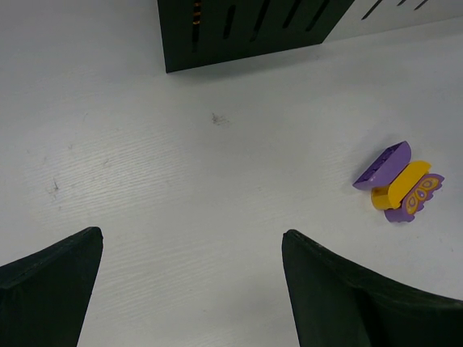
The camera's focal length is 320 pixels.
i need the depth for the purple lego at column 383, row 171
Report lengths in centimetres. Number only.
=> 33.8
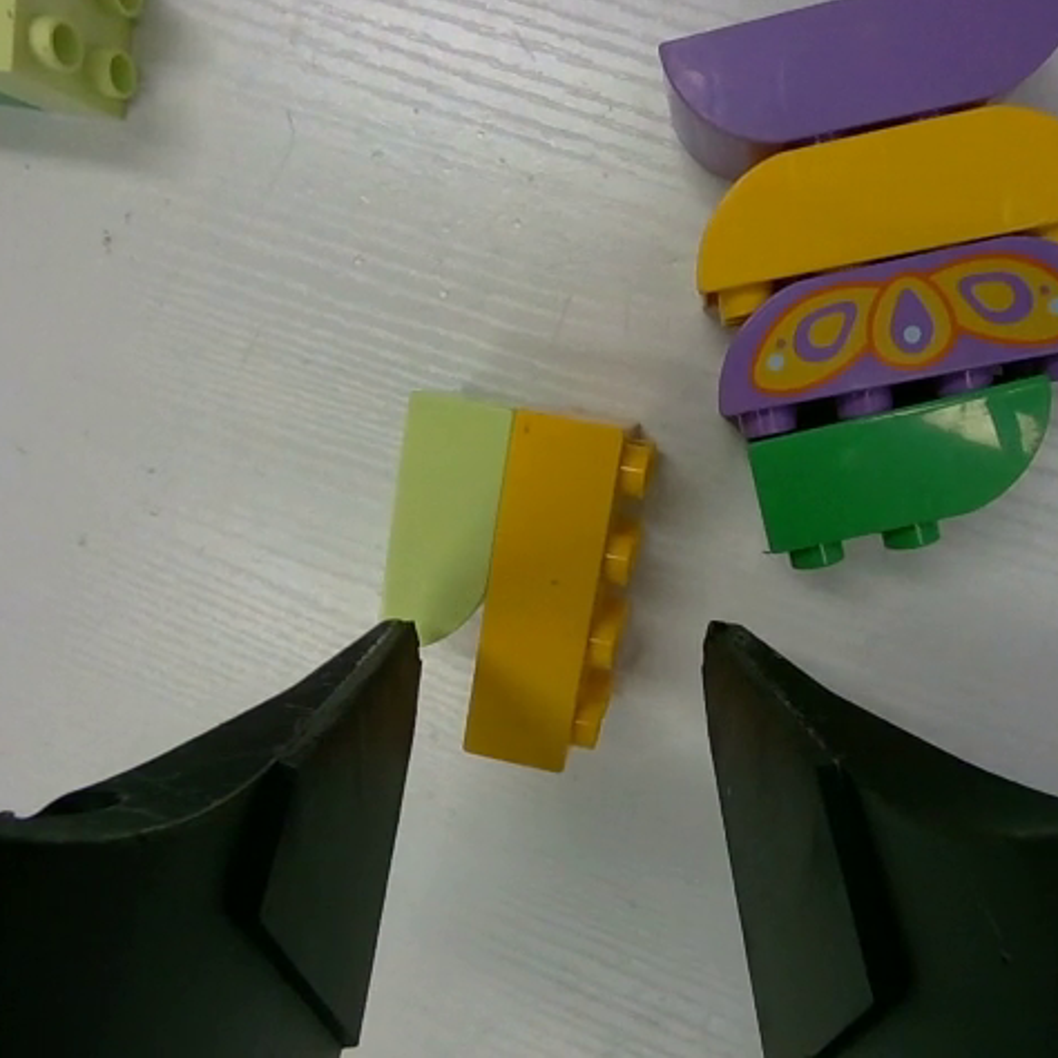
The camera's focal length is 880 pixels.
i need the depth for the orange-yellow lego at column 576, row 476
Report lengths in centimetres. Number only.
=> 14.8
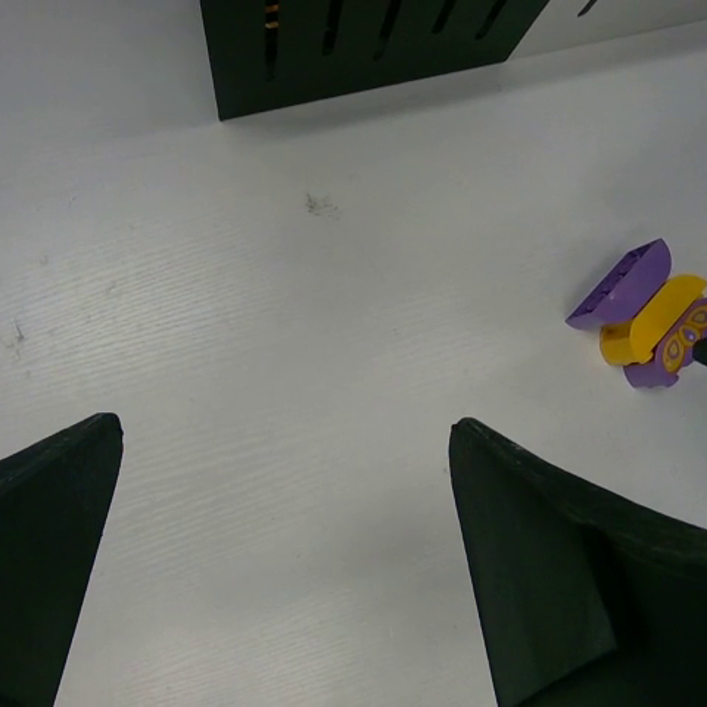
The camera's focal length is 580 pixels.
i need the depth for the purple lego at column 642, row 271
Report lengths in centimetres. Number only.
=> 33.7
